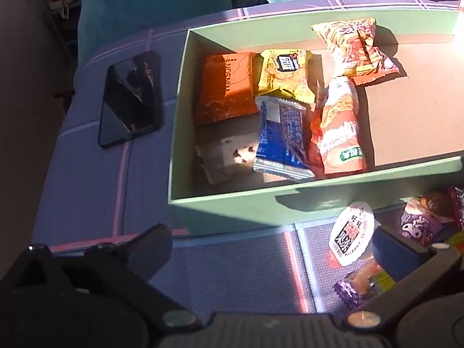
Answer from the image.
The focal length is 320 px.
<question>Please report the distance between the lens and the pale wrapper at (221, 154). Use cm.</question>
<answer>27.6 cm</answer>
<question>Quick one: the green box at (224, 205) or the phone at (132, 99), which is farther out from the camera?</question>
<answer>The phone</answer>
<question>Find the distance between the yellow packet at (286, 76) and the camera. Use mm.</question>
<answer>332 mm</answer>
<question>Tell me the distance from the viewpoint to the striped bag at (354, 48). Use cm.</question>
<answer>31.6 cm</answer>
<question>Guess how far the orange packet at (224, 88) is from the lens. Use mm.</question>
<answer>324 mm</answer>
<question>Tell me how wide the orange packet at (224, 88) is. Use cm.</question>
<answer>6.0 cm</answer>
